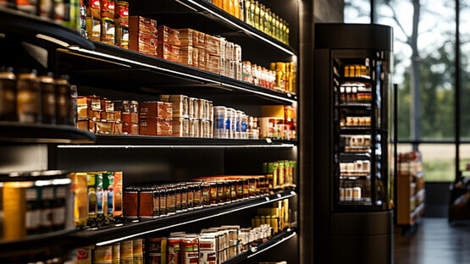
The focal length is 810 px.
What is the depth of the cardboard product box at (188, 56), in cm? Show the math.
Edges: (188, 45), (188, 66)
Real span ≈ 12.6 cm
Span in the image = 66 - 45 = 21 px
Depth = focal length · real span / span in the image = 810 · 12.6 / 21 = 486.0 cm
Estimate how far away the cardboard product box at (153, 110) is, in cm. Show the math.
Edges: (139, 109), (172, 110)
Real span ≈ 18.2 cm
Span in the image = √((172 - 139)² + (110 - 109)²) = 33 px
Depth = focal length · real span / span in the image = 810 · 18.2 / 33 = 446.7 cm
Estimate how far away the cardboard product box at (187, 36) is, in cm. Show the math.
Edges: (179, 37), (197, 37)
Real span ≈ 10.9 cm
Span in the image = 197 - 179 = 18 px
Depth = focal length · real span / span in the image = 810 · 10.9 / 18 = 490.5 cm
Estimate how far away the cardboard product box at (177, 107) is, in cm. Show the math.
Edges: (161, 99), (188, 99)
Real span ≈ 16.1 cm
Span in the image = 188 - 161 = 27 px
Depth = focal length · real span / span in the image = 810 · 16.1 / 27 = 483.0 cm
